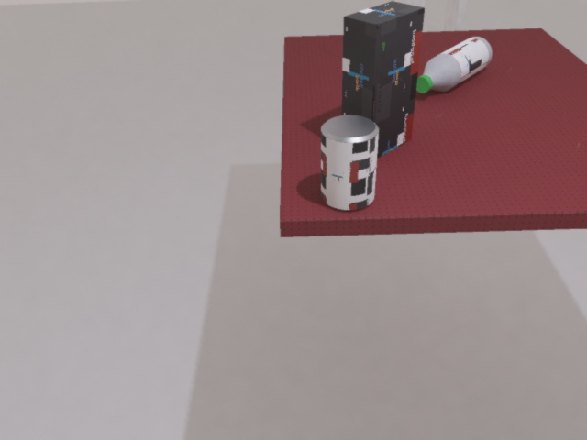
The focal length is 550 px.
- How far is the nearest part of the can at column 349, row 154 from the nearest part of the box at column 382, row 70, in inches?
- 2.6 in
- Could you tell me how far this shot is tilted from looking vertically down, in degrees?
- 54 degrees
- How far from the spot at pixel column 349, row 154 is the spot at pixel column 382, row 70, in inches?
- 6.4 in
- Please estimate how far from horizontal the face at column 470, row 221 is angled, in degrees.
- 90 degrees
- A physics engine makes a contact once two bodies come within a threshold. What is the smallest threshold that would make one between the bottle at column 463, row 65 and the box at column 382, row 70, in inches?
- 5.3 in
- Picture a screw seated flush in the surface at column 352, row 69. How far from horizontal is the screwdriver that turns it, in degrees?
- 0 degrees
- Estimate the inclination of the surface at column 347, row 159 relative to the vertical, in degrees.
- 0 degrees
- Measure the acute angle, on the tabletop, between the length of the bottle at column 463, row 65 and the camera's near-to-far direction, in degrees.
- 43 degrees
